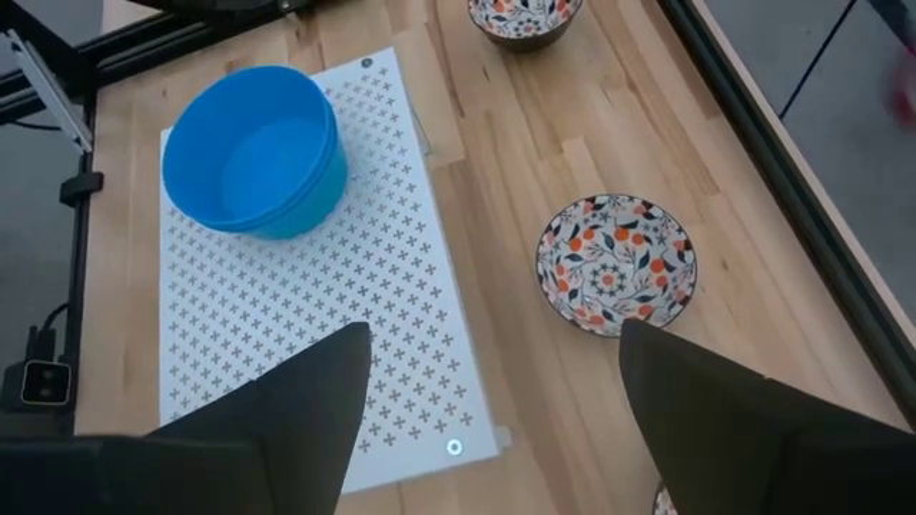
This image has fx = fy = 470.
If the robot picked up the floral mini bowl at [616, 266], would it need to carry it left or right to reach the plain blue mini bowl at [252, 162]?
[a] left [b] right
a
Would advancing the gripper 20 centimeters along its pointing direction carry the fingertips beyond the point level with the plain blue mini bowl at [252, 162]?
[a] Yes [b] No
b
To get to the floral mini bowl at [616, 266], does the plain blue mini bowl at [252, 162] need to travel up or down in the frame?
[a] up [b] down
b
